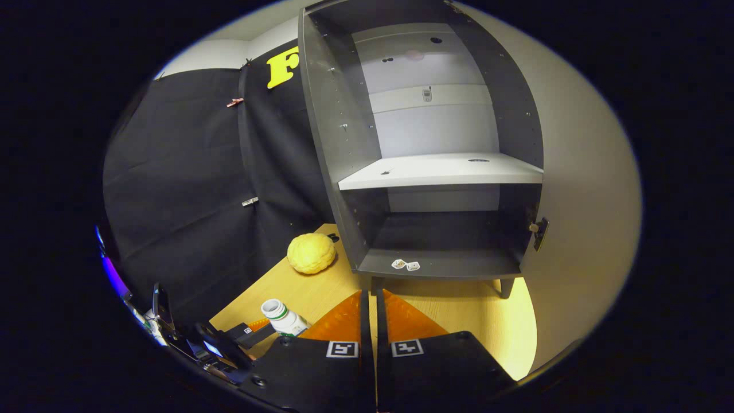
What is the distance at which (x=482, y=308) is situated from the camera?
0.29m

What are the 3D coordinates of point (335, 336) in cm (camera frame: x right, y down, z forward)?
(-1.6, 7.2, 7.2)

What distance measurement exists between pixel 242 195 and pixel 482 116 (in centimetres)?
117.0

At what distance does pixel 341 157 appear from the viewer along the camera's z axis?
1.031ft

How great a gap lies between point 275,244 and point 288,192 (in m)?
0.41

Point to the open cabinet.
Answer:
(436, 172)

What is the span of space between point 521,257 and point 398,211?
38.5 centimetres

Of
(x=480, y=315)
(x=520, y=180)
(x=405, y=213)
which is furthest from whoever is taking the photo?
(x=405, y=213)

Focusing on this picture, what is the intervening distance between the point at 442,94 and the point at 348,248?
502mm

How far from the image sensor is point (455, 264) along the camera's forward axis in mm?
305

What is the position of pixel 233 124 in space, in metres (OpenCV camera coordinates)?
(-0.819, -0.599, 0.775)

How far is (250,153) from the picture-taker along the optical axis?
0.88 metres

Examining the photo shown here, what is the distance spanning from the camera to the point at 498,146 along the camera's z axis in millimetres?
381

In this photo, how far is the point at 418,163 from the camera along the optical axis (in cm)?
35.4

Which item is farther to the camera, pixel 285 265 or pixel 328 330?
pixel 285 265

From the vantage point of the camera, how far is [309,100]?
0.24 meters

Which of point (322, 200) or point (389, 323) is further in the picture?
point (322, 200)

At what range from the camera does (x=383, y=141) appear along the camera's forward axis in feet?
1.61
